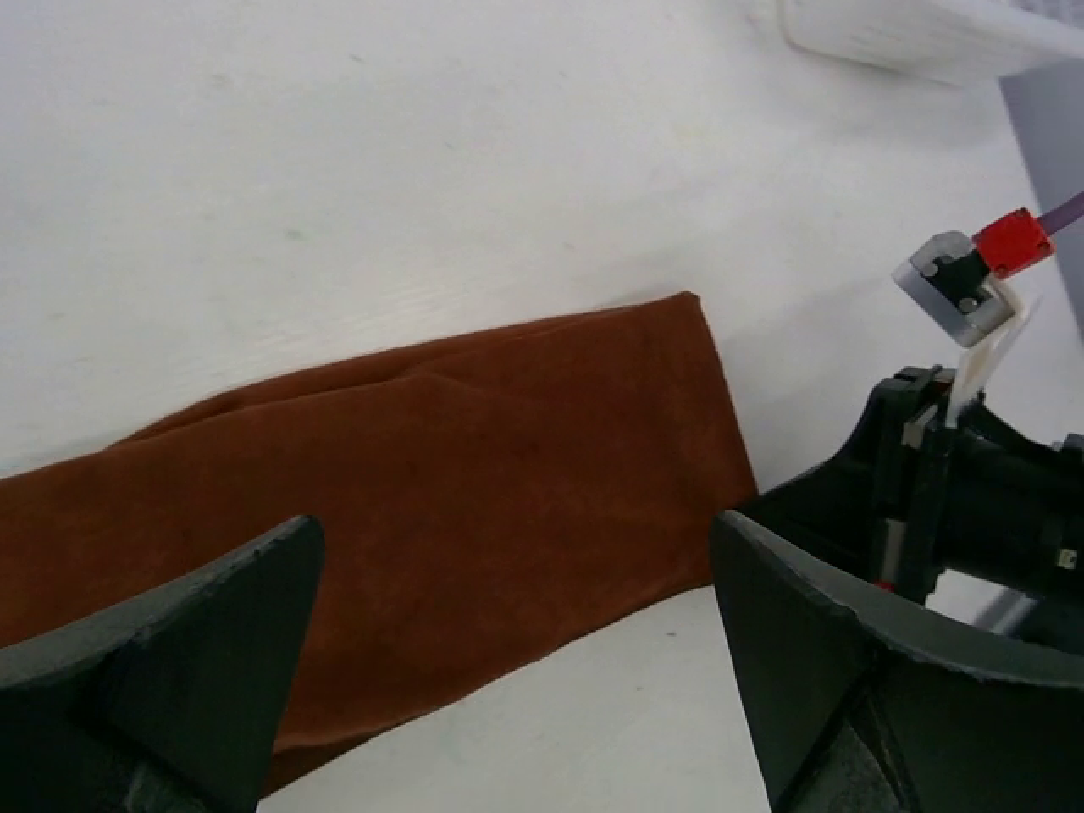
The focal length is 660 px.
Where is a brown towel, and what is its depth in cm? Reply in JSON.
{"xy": [517, 486], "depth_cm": 30.2}
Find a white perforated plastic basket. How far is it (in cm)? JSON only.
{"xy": [951, 41], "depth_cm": 40.1}
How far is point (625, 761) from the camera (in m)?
0.323
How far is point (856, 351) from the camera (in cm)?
43.3
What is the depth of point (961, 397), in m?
0.248
